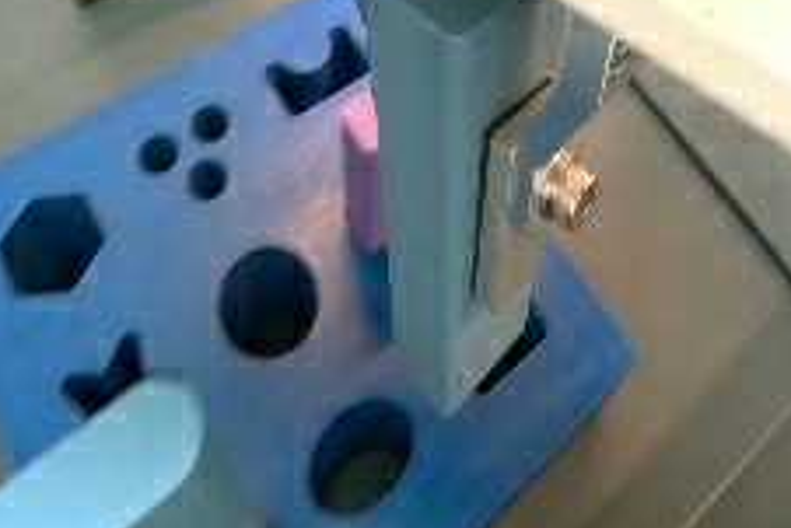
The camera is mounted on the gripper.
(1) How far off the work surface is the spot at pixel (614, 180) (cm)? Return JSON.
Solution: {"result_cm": 0.0}
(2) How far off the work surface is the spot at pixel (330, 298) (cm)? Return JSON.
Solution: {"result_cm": 5.0}
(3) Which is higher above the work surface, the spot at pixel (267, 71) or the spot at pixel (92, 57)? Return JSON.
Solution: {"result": "spot at pixel (267, 71)"}
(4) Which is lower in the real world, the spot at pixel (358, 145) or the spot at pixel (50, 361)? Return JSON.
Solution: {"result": "spot at pixel (50, 361)"}
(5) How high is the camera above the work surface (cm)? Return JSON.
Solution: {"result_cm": 25.9}
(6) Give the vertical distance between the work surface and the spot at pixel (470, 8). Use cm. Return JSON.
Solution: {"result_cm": 19.1}
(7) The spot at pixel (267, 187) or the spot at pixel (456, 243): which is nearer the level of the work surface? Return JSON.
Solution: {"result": "spot at pixel (267, 187)"}
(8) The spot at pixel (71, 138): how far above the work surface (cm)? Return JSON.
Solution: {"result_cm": 5.0}
